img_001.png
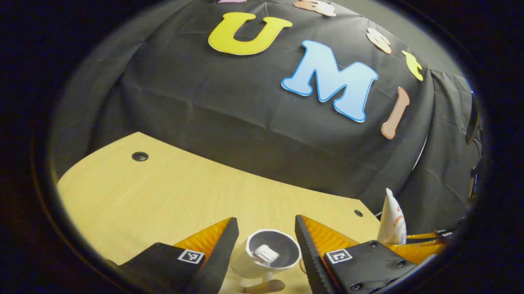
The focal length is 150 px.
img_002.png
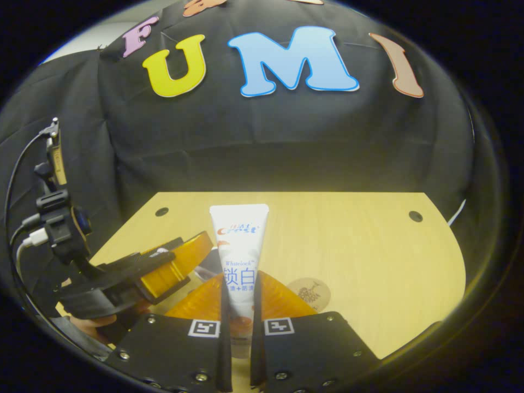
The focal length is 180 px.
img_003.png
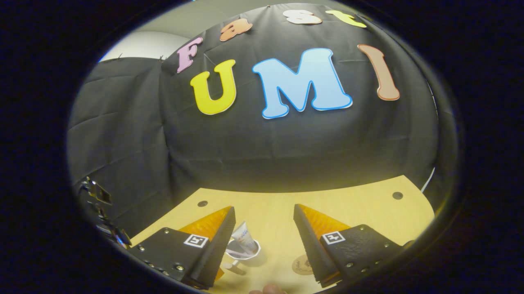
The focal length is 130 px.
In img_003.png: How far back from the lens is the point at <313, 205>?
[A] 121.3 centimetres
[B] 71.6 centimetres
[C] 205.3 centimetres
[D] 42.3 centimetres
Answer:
D
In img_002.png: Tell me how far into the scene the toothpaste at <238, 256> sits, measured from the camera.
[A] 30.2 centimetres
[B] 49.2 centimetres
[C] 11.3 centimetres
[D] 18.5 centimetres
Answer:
C
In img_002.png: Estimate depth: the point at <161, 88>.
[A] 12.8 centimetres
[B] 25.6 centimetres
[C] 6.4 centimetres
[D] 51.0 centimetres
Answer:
D
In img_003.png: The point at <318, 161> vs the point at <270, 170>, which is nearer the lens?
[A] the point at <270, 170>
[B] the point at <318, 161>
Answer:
B
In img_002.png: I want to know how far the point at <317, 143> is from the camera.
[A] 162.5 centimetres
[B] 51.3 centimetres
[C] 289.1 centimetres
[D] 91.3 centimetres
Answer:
B
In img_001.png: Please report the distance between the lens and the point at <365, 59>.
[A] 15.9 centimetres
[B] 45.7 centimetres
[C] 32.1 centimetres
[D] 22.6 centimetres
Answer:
B
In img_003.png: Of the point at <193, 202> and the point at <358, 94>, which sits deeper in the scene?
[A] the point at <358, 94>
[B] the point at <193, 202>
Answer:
B
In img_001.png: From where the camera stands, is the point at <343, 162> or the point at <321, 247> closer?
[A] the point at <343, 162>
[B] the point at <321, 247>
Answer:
B
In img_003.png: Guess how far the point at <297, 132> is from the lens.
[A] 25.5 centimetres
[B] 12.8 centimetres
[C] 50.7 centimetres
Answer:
C
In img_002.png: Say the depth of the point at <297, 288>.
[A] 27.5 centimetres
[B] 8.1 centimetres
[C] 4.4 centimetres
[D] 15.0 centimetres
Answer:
A
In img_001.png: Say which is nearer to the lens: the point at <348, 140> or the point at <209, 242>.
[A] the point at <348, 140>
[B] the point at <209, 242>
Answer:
B
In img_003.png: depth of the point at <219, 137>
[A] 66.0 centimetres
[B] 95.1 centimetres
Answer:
A
